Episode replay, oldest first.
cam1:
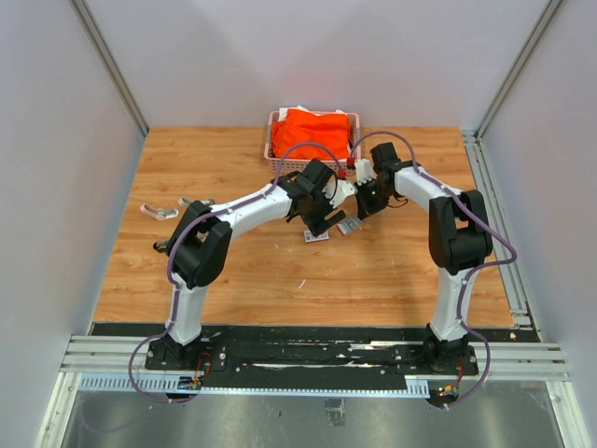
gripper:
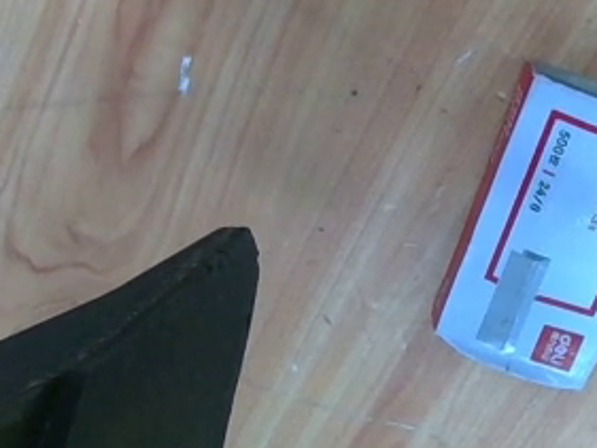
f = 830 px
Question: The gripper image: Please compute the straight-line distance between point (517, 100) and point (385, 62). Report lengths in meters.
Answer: 0.03

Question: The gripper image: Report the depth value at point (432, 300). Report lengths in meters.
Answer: 0.21

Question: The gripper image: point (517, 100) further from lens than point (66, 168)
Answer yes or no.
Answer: No.

